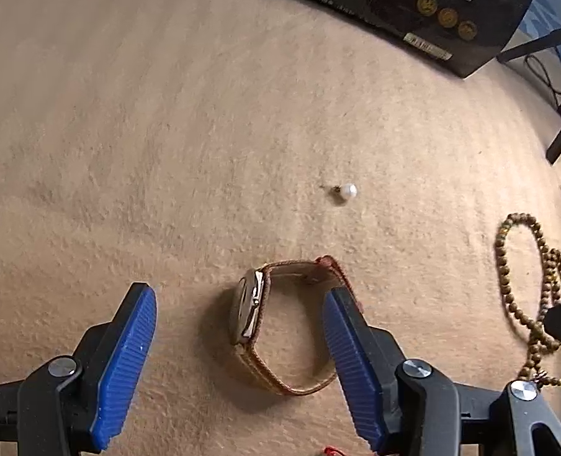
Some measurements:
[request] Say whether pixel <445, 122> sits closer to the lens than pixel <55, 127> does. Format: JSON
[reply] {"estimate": false}
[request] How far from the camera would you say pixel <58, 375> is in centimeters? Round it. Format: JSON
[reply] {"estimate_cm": 7}
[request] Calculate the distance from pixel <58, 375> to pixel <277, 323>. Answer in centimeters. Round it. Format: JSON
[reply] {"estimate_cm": 11}
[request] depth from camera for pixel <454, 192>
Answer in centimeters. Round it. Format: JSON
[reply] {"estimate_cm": 24}
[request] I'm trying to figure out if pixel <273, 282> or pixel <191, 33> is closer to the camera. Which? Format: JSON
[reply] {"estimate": "pixel <273, 282>"}
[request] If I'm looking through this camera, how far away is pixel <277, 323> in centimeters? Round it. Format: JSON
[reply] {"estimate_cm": 17}
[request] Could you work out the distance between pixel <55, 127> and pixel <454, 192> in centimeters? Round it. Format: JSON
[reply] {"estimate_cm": 24}
